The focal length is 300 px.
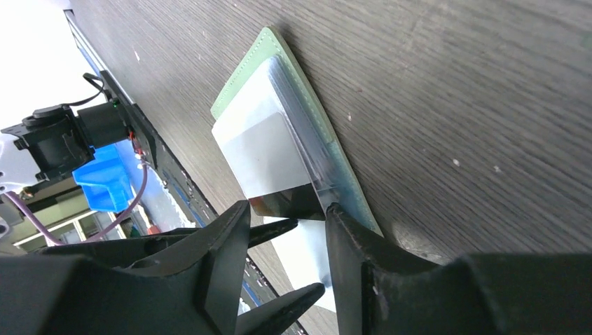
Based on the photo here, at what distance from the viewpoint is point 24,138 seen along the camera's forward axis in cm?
37.0

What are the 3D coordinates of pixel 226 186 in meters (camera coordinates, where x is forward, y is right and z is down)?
(0.273, -0.063, 0.017)

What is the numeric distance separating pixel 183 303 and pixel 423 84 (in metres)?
0.090

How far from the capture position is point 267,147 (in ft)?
0.518

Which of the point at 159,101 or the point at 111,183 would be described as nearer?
the point at 159,101

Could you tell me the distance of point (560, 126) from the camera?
0.074 meters

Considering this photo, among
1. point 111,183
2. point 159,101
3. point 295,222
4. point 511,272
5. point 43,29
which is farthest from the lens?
point 111,183

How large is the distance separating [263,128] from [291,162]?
23mm

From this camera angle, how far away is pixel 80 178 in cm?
75.3

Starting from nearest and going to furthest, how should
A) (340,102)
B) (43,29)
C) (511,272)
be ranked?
(511,272) → (340,102) → (43,29)

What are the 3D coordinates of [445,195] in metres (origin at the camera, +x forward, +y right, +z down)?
(0.105, 0.052, 0.010)

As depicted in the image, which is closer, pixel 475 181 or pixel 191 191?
pixel 475 181

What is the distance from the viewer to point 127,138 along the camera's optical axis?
48.3 centimetres

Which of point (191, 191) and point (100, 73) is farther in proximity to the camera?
point (100, 73)

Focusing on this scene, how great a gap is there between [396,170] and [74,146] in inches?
18.23

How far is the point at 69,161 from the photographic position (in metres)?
0.413

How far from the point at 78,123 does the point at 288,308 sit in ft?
1.428

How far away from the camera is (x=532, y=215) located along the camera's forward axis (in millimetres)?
86

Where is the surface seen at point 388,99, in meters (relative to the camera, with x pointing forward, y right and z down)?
(0.108, 0.033, -0.024)

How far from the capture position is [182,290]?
0.060 metres

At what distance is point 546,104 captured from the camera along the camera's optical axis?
0.074 meters

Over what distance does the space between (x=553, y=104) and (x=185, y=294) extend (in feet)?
0.310

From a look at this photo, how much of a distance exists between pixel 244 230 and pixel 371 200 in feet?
0.189
